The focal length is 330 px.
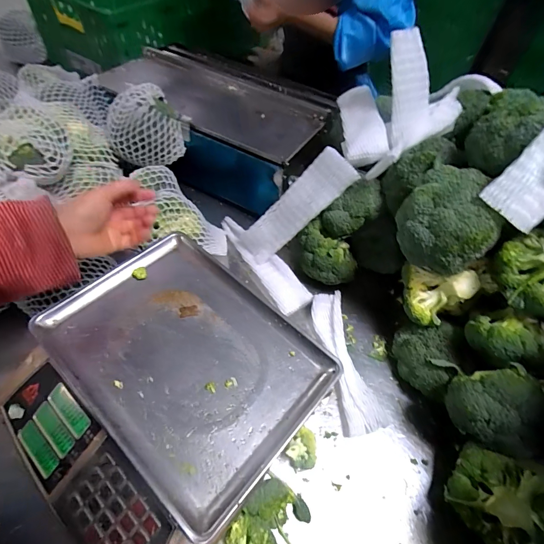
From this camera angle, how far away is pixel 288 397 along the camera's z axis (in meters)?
0.407

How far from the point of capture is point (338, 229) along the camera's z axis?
57.5cm

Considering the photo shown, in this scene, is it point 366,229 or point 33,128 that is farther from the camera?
point 366,229

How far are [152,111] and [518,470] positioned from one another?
2.494ft

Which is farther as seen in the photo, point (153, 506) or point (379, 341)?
point (379, 341)

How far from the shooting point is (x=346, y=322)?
60.2 centimetres

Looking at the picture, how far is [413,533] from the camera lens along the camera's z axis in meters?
0.424

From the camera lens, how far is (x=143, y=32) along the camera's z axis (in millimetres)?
898

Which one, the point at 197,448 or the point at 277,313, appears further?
the point at 277,313

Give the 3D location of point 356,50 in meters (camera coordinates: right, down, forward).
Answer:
(0.206, -0.538, 0.805)

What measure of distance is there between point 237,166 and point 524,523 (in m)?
0.741

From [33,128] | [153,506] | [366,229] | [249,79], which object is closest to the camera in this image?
[153,506]

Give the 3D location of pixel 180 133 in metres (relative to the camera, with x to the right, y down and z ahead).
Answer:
(-0.177, -0.268, 0.644)

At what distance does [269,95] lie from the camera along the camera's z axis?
29.01 inches

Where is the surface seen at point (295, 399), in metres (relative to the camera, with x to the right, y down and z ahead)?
(0.028, 0.156, 0.406)

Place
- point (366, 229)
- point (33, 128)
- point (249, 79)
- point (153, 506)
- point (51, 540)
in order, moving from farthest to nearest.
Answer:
point (249, 79) > point (366, 229) > point (33, 128) > point (51, 540) > point (153, 506)

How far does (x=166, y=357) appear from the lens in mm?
425

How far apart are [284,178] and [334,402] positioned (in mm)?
398

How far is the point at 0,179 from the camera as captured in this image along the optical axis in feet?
1.560

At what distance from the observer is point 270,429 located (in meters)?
0.384

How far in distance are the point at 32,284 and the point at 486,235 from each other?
0.521 metres

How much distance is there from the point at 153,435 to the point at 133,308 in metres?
0.172

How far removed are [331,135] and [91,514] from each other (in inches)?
28.10
